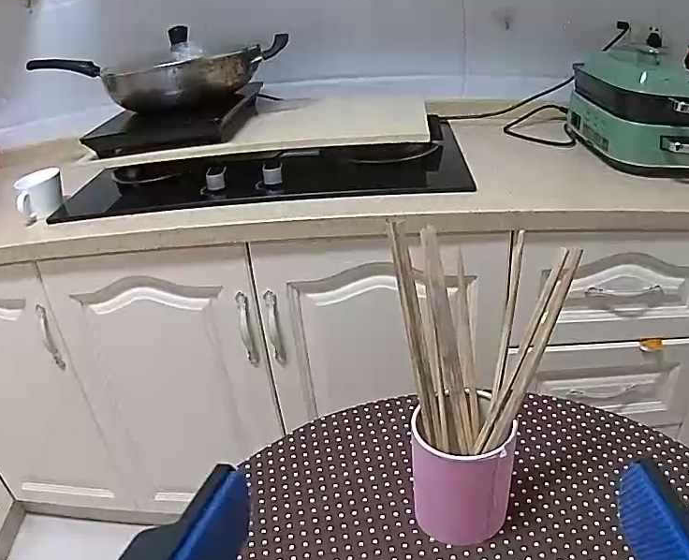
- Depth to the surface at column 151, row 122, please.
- 982 millimeters
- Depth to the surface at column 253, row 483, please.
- 524 millimeters
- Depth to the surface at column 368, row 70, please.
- 1287 millimeters
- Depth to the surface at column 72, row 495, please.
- 1232 millimeters
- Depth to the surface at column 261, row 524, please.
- 479 millimeters
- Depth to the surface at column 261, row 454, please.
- 556 millimeters
